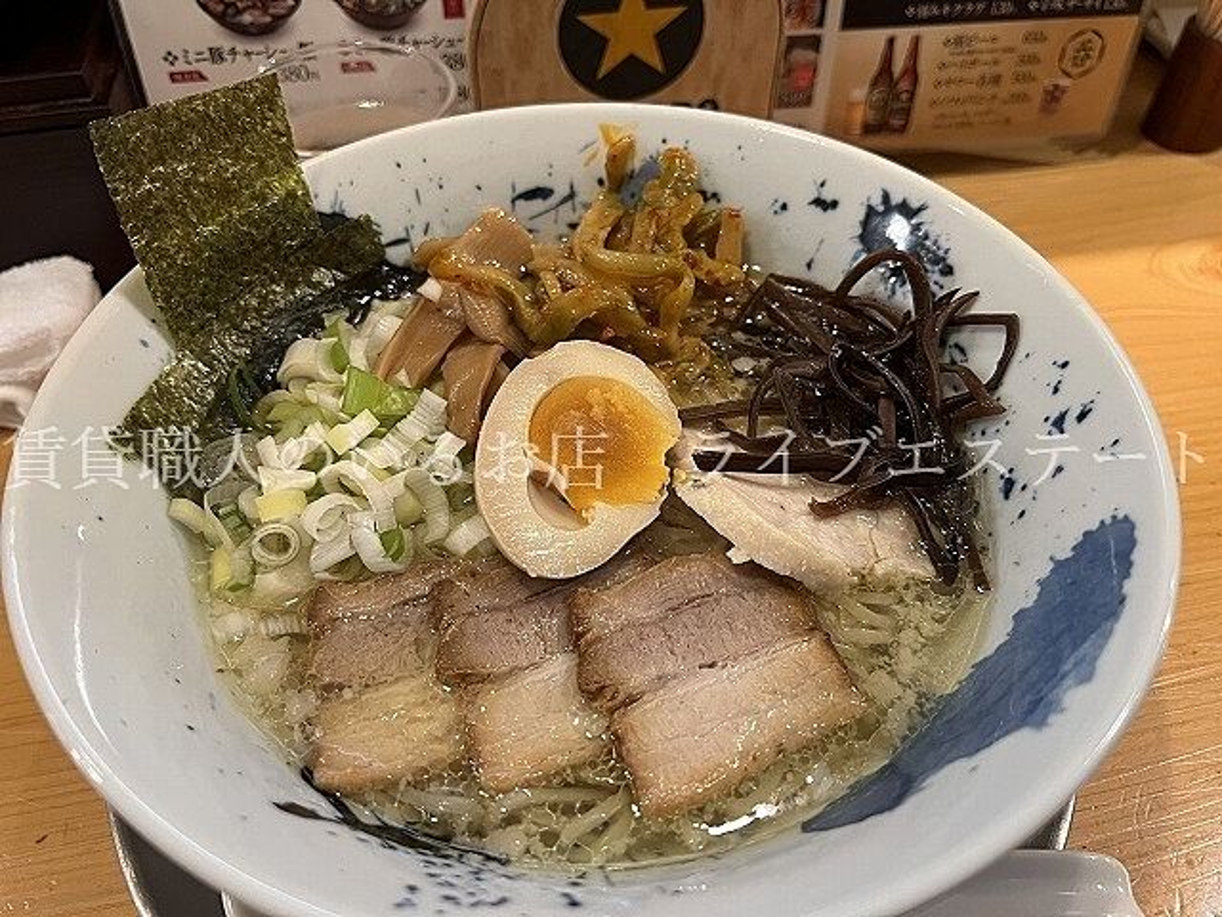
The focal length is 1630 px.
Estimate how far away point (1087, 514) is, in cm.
31.3
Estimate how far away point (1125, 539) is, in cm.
30.3
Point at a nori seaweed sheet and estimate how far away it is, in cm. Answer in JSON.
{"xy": [220, 243], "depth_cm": 35.0}
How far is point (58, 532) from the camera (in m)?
0.304
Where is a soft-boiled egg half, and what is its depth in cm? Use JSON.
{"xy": [573, 457], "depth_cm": 34.9}
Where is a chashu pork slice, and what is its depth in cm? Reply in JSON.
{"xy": [804, 533], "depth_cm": 33.5}
